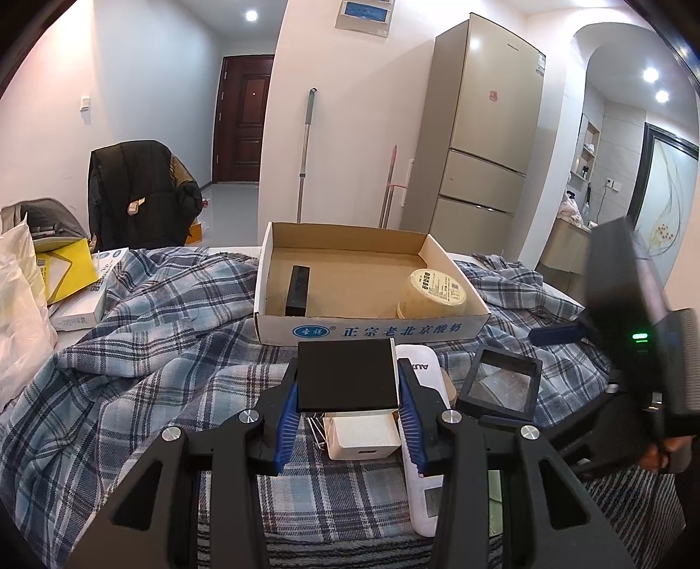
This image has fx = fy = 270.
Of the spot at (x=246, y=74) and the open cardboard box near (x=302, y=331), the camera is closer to the open cardboard box near (x=302, y=331).
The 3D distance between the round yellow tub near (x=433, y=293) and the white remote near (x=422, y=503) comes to 0.192 meters.
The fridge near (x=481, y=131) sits 1.021 meters from the camera.
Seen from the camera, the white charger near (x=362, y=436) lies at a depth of 0.150 meters.
